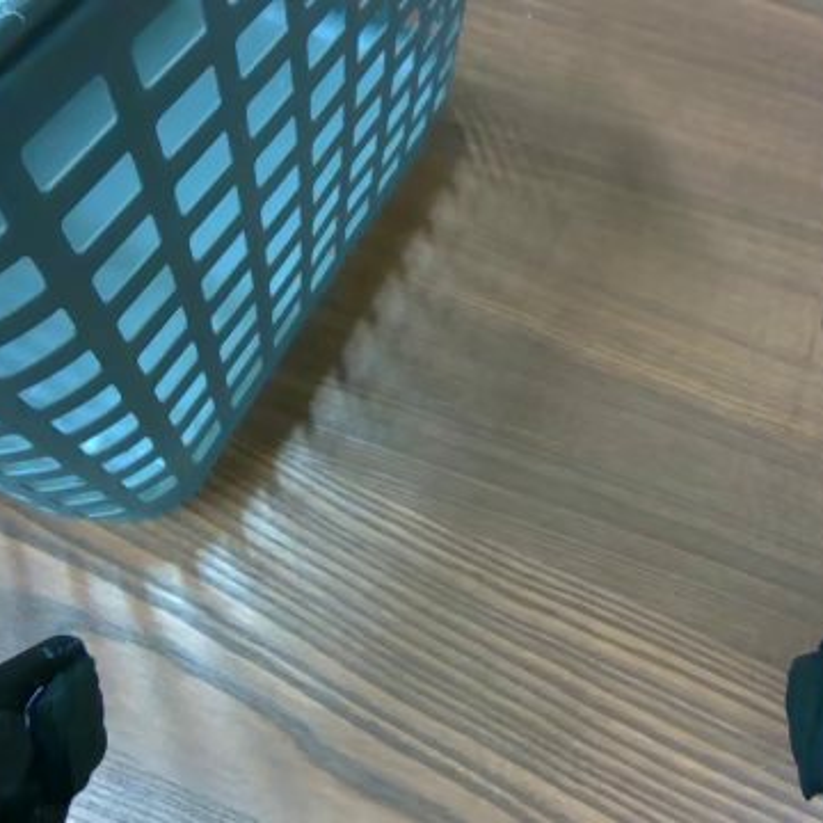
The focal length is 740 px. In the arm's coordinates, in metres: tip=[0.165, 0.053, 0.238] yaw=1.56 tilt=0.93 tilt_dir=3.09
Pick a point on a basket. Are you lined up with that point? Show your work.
Basket: at (56, 190)
Going straight down, the gripper lands at: (417, 757)
Gap right in the image ≈ -0.087 m
Gap up in the image ≈ 0.105 m
Image right, in the arm's axes = (cos(yaw), sin(yaw)) = (cos(1.56), sin(1.56)) = (0.011, 1.000)
Image up, in the arm's axes = (-sin(yaw), cos(yaw)) = (-1.000, 0.011)
Move = gap right × image right + gap up × image up = -0.087 × (0.011, 1.000) + 0.105 × (-1.000, 0.011) = (-0.106, -0.086) m
Goal = tip + move = (0.165, 0.053) + (-0.106, -0.086) = (0.059, -0.033) m
Length of the move = √((-0.106)² + (-0.086)²) = 0.136 m
Lined up (within 0.02 m)? 0.136 ≥ 0.02, so no
